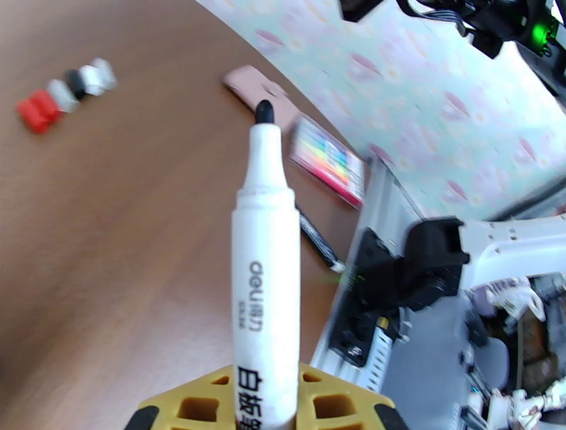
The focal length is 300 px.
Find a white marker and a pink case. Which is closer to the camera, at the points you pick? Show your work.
White marker: at (266, 229), depth ≈ 5.4 cm
Pink case: at (246, 81), depth ≈ 36.9 cm
Compare the depths: 5.4 < 36.9
Closer: white marker
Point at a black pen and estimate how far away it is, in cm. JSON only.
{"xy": [315, 237], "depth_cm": 33.4}
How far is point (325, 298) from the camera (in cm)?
32.5
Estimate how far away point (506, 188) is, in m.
0.469
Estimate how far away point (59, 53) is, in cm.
22.2
